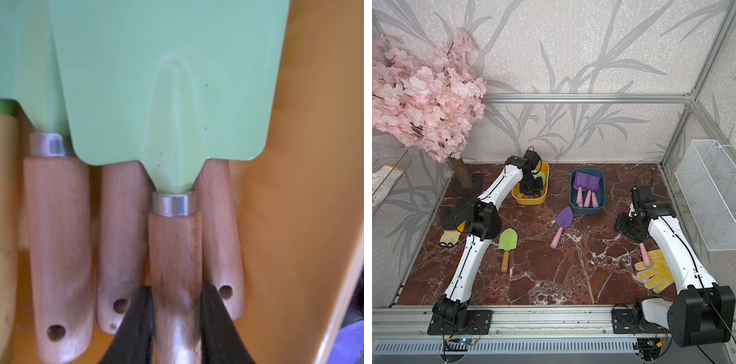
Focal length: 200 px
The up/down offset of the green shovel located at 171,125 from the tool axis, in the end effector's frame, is 7 centimeters up.
